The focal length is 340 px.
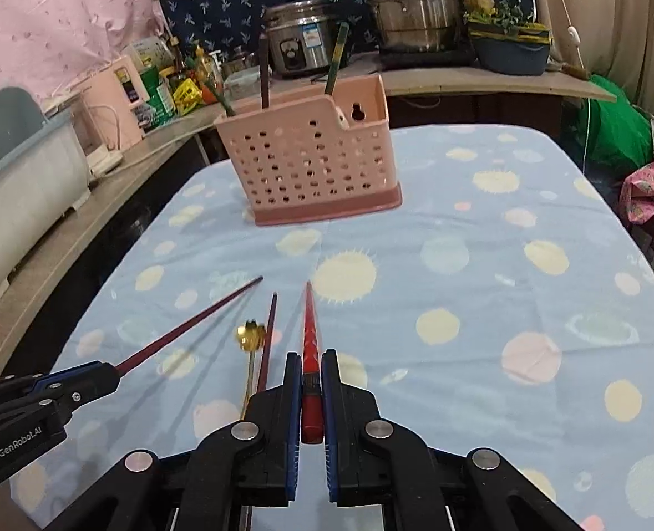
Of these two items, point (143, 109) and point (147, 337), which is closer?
point (147, 337)

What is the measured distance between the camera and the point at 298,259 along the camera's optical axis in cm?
36.2

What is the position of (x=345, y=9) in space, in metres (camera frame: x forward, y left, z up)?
(1.032, -0.079, 0.965)

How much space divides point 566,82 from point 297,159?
809 millimetres

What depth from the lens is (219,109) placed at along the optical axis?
3.005ft

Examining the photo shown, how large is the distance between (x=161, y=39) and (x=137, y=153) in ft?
2.840

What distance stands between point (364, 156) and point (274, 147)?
96 mm

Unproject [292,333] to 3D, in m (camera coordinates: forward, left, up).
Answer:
(0.290, 0.029, -0.058)

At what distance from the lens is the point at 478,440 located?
185 mm

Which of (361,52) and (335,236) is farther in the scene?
(361,52)

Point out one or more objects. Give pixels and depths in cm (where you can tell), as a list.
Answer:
- pink caddy (311, 156): 35.7 cm
- bright red chopstick (311, 339)

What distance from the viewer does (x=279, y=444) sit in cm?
7.1

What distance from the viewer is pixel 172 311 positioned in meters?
0.348

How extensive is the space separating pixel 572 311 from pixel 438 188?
22.6 centimetres

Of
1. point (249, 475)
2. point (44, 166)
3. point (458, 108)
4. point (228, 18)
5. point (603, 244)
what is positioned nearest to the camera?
point (249, 475)

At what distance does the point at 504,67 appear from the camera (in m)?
0.701

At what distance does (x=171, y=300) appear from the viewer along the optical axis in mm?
362

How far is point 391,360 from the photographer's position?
249mm
